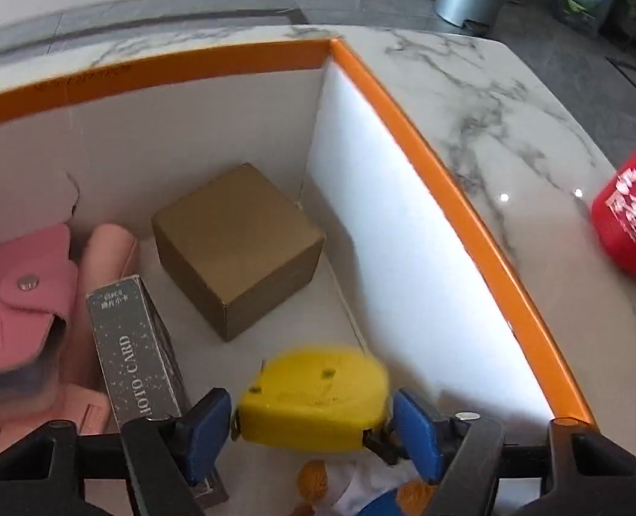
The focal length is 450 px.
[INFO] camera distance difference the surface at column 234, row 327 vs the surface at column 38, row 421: 6.5 centimetres
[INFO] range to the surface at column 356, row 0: 143.0 centimetres
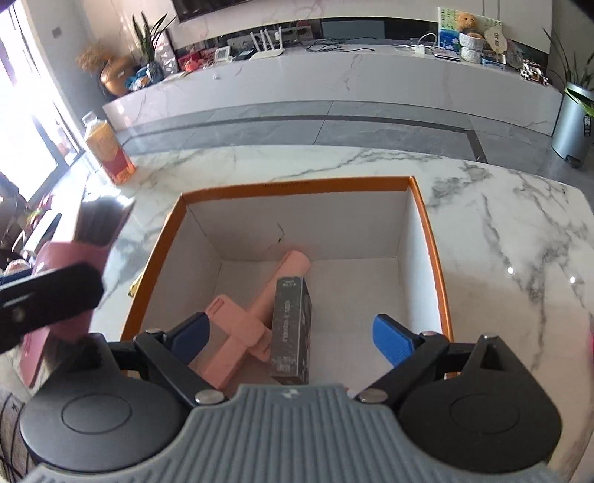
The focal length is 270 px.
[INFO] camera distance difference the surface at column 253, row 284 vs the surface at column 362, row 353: 6.3 centimetres
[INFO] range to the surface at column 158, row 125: 178.8 centimetres
